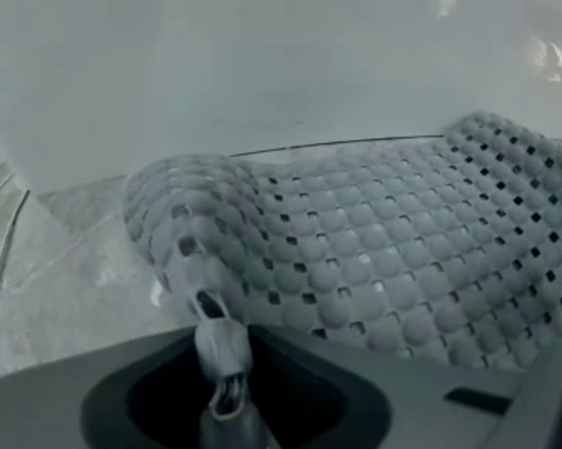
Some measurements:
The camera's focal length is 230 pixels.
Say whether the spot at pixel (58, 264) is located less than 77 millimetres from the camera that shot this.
No.

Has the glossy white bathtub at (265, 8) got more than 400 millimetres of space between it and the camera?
No.

